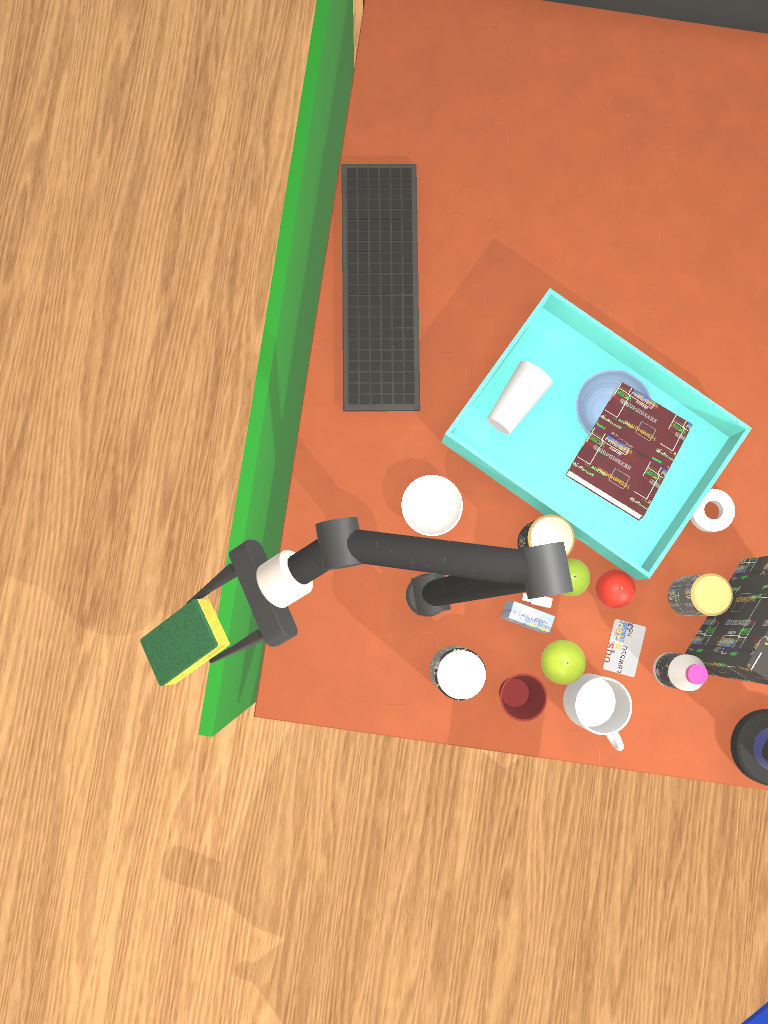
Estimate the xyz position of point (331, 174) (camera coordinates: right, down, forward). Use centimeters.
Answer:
(-10.4, -66.6, 187.7)

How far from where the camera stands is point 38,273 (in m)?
2.459

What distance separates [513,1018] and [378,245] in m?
1.825

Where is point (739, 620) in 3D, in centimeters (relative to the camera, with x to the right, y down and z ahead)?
(53.9, 16.4, 144.2)

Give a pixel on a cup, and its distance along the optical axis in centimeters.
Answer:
(519, 396), 155.8 centimeters

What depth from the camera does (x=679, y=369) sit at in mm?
1634

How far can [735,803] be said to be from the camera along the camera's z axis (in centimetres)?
235.1

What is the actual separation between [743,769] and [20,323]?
1.981 meters

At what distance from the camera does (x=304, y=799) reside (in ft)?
7.645

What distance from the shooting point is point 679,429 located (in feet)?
5.090

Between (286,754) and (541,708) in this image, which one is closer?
(541,708)

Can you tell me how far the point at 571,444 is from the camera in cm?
161.3

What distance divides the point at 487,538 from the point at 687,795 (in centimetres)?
115.5

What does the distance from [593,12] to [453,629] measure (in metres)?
1.125

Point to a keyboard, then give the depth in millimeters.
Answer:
(380,288), 1623 millimeters

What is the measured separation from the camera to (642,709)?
1.570m

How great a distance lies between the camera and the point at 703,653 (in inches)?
59.01

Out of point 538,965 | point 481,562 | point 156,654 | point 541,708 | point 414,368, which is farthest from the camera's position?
point 538,965

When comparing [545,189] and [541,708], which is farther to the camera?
[545,189]
